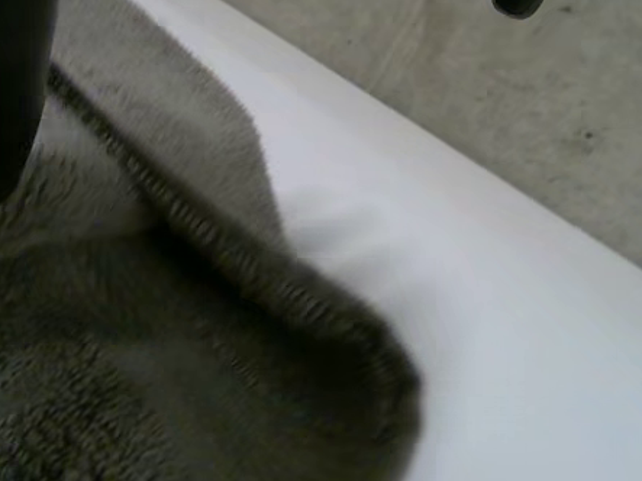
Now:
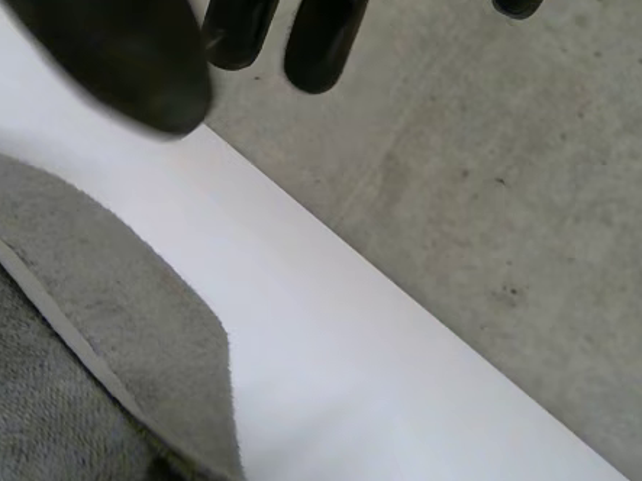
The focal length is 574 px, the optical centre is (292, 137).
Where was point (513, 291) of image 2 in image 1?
[588, 135]
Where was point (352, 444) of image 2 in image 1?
[424, 288]
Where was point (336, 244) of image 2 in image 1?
[376, 106]
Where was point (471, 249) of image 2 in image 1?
[535, 94]
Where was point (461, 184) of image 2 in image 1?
[519, 20]
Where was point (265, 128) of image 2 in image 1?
out of view
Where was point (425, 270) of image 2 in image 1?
[481, 124]
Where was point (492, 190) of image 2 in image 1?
[557, 21]
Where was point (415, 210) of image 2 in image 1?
[465, 58]
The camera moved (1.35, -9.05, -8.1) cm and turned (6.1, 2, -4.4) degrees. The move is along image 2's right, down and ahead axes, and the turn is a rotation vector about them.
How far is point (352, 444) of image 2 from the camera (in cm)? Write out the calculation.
In image 1: (424, 288)
Lens distortion: small
With the camera's turn undone = (424, 288) rotated by (-6.1, -2, 4.4) degrees = (393, 363)
Disparity in y = 363 - 444 = -81 px
Pixels from centre = 363 - 137 = 226 px
Depth = (focal length * move down - pixels from centre * move ahead) / disparity = (574 * (-9.05) - 226 * (-8.1)) / (-81) = (-5194.7 - (-1830.6)) / (-81) = -3364.1 / (-81) = 41.5 cm
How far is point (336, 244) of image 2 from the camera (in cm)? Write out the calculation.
In image 1: (376, 106)
Lens distortion: small
With the camera's turn undone = (376, 106) rotated by (-6.1, -2, 4.4) degrees = (355, 173)
Disparity in y = 173 - 244 = -71 px
Pixels from centre = 173 - 137 = 36 px
Depth = (focal length * move down - pixels from centre * move ahead) / disparity = (574 * (-9.05) - 36 * (-8.1)) / (-71) = (-5194.7 - (-291.6)) / (-71) = -4903.1 / (-71) = 69.1 cm
